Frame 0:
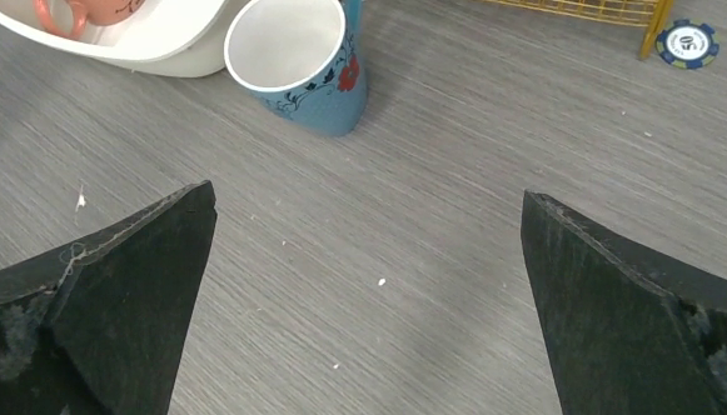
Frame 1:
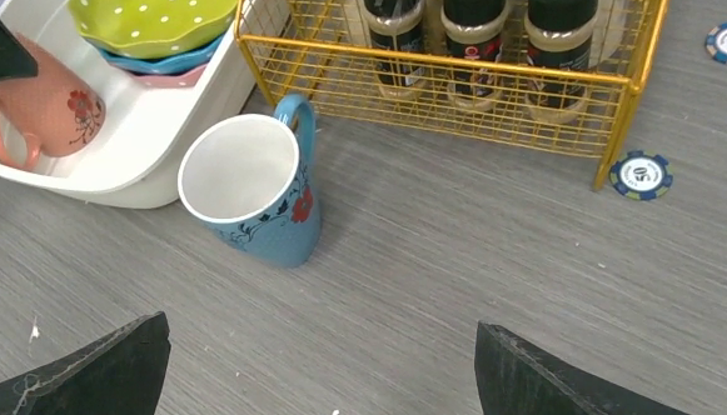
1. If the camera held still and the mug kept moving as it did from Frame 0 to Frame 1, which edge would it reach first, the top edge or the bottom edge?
the bottom edge
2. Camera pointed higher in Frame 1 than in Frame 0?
yes
